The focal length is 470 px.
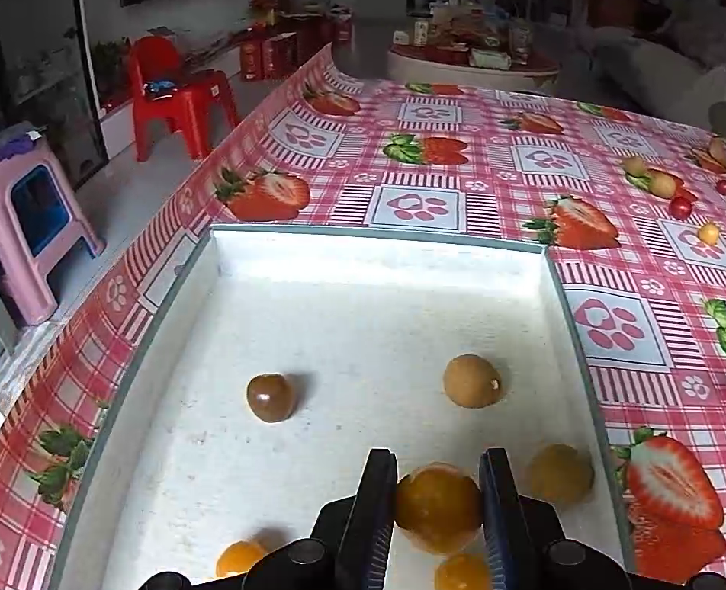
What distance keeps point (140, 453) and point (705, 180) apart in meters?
0.614

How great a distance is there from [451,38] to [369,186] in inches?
66.21

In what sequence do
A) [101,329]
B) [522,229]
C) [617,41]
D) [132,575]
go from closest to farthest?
[132,575] < [101,329] < [522,229] < [617,41]

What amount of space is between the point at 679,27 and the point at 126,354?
148.81 inches

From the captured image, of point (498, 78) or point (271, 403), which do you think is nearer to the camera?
point (271, 403)

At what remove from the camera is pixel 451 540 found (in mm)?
100

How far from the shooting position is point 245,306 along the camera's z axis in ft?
0.904

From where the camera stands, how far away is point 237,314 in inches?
10.61

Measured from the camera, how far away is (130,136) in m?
1.895

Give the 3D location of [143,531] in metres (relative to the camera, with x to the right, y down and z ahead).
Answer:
(-0.099, 0.097, 0.169)

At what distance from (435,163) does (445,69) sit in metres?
1.371

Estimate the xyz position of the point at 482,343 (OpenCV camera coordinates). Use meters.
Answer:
(0.064, 0.026, 0.248)

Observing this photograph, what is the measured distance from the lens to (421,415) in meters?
0.213

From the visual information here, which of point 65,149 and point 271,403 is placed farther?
point 65,149

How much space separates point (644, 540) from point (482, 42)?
1925mm

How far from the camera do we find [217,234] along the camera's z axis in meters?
0.284

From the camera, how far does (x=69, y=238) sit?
1233 mm

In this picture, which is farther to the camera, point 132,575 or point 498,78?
point 498,78

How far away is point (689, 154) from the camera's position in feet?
1.663

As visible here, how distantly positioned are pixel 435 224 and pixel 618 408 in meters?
0.193

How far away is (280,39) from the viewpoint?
2.800m

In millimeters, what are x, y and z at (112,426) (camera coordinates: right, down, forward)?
(-111, 53, 178)

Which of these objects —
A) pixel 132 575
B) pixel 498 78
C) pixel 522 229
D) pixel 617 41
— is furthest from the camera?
pixel 617 41
